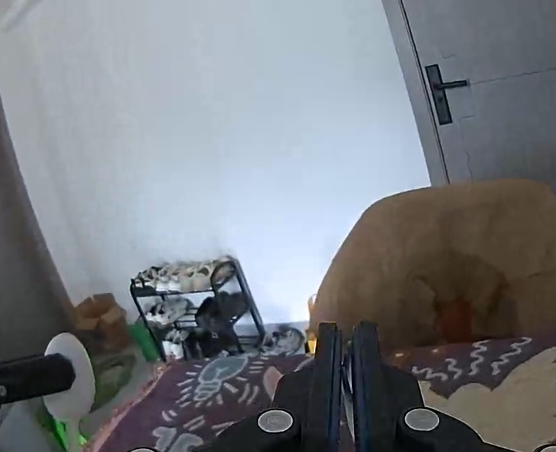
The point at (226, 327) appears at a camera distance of 2.06m.
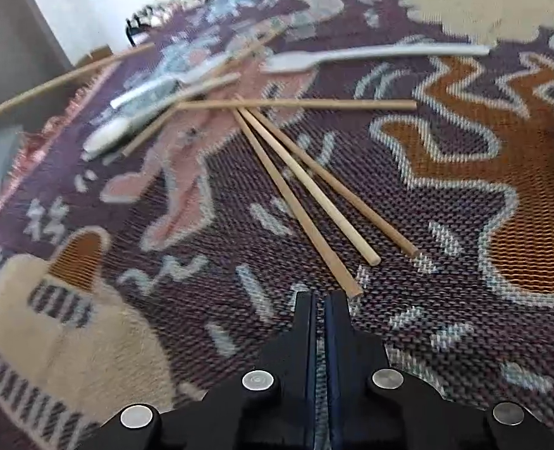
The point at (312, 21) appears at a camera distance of 0.36m.
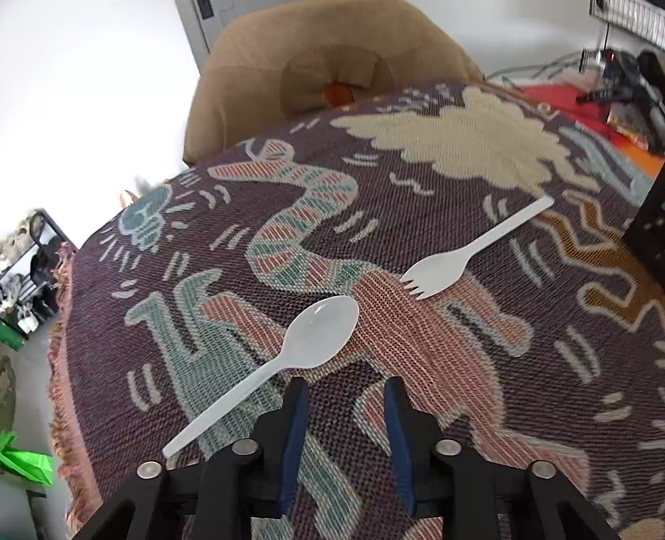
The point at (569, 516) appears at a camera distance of 0.04m.
